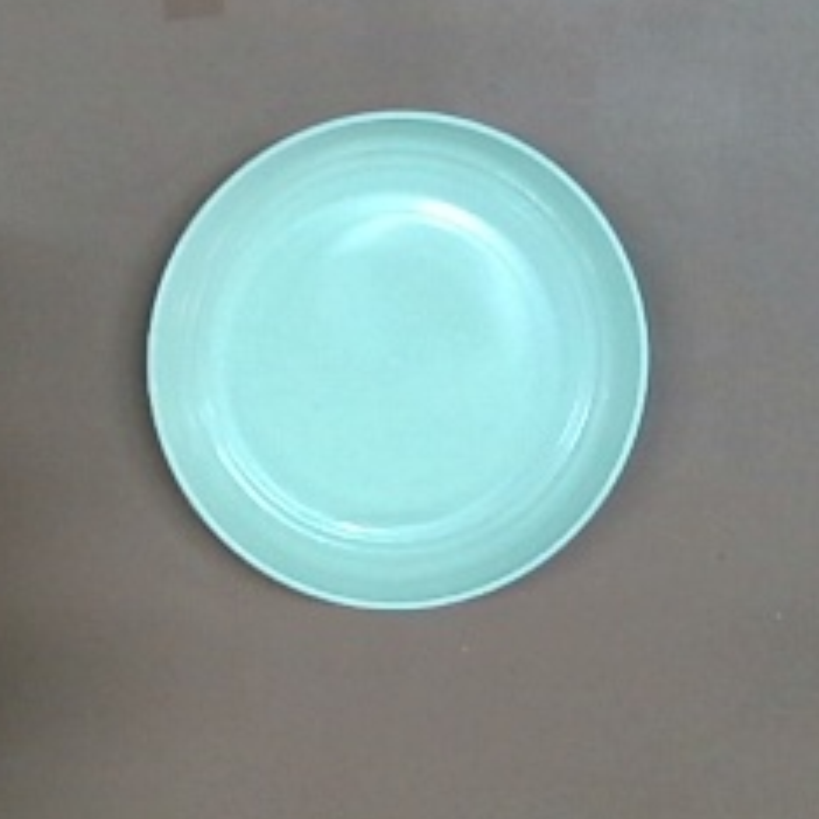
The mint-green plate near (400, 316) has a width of 19.9 centimeters.
